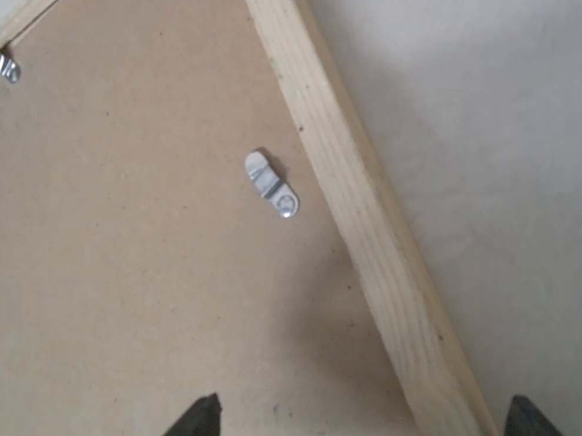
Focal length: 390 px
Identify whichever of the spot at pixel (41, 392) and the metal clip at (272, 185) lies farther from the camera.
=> spot at pixel (41, 392)
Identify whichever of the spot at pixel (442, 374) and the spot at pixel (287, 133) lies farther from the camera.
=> spot at pixel (287, 133)
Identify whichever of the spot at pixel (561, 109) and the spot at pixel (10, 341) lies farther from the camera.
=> spot at pixel (10, 341)
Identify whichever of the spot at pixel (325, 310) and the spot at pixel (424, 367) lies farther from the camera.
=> spot at pixel (325, 310)
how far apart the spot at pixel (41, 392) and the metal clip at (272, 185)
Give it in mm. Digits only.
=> 133
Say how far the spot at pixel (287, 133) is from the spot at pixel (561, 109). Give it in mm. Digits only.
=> 84
